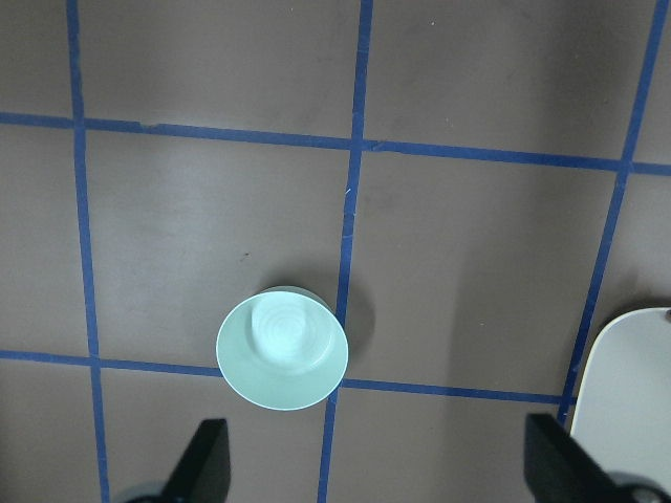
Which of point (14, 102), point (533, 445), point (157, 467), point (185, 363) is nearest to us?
point (533, 445)

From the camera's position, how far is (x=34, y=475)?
0.54 m

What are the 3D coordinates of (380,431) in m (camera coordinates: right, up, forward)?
(0.040, -0.194, 0.513)

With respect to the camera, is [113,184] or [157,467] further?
[157,467]

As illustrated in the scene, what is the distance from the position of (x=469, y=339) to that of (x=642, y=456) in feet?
0.77

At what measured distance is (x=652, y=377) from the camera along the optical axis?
0.48m

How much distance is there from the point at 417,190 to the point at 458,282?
0.10 metres

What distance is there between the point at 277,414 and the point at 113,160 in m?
0.30

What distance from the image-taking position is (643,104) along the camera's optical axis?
411mm

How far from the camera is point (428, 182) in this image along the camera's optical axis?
435 millimetres

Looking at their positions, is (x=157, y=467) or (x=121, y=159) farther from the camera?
(x=157, y=467)

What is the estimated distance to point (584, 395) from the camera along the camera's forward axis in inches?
19.23

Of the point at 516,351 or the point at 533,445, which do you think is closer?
the point at 533,445

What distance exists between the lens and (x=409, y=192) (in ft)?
1.44

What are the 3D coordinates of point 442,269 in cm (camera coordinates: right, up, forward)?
(9.6, -2.1, 45.9)

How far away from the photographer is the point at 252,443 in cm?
52.1

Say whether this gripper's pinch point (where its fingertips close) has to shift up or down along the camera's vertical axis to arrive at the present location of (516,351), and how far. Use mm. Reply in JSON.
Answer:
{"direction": "down", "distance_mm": 43}

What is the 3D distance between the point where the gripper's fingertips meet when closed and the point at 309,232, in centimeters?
30.4

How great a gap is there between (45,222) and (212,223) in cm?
15.8

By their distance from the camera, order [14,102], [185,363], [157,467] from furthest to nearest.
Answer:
[157,467] → [185,363] → [14,102]

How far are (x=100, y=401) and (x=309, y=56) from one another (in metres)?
0.41

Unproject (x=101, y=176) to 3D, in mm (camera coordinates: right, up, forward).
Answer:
(-219, 65, 440)

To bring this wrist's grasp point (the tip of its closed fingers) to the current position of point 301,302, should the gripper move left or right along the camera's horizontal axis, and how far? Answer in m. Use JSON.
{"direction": "left", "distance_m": 0.050}

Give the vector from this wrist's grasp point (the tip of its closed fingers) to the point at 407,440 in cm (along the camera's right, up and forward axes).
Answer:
(5.9, -14.5, 35.6)

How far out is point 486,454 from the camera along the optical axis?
1.701 ft

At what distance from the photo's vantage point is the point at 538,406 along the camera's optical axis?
500mm

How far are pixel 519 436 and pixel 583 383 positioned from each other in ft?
0.29
